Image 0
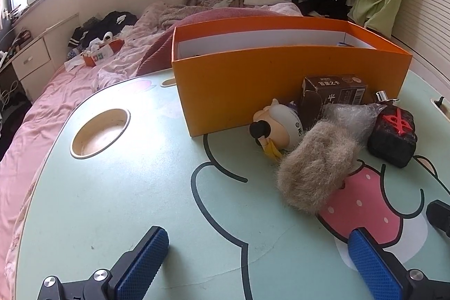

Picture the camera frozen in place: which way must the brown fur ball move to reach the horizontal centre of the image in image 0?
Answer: Left
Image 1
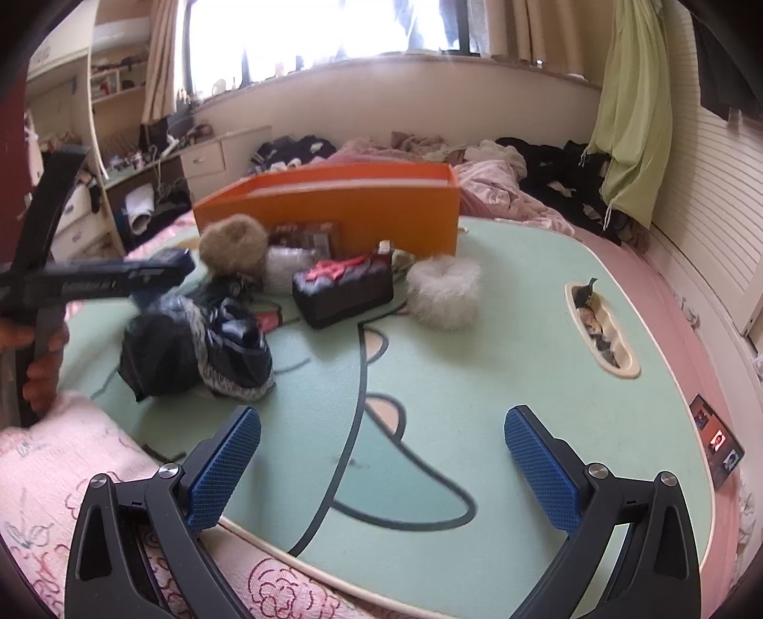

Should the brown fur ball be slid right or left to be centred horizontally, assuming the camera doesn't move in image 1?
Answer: Right
